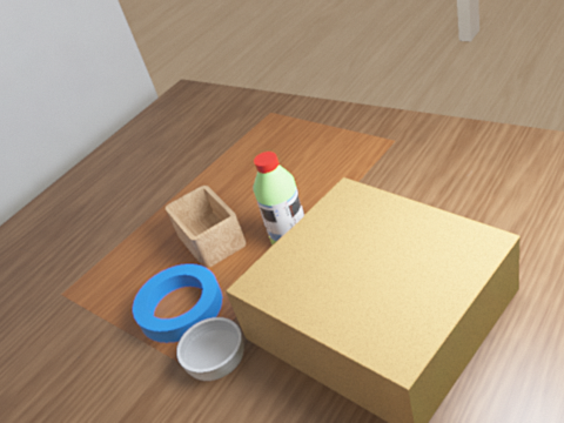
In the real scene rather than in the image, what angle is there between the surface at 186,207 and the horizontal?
about 90 deg
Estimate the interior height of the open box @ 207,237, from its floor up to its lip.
about 0.050 meters
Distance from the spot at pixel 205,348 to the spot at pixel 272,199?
about 0.206 meters
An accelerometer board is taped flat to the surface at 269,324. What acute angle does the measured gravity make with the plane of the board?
about 0 deg
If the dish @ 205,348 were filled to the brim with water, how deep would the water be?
about 0.017 meters
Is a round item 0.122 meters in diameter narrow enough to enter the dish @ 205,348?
no
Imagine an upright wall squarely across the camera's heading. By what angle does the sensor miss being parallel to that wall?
about 39 deg
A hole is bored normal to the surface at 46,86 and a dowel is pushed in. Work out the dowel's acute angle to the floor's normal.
about 90 deg
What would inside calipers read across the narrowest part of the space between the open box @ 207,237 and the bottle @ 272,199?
about 0.037 meters
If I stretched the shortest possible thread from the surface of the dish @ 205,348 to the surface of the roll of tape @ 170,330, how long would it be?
about 0.006 meters
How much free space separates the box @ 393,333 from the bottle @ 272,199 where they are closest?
about 0.045 meters
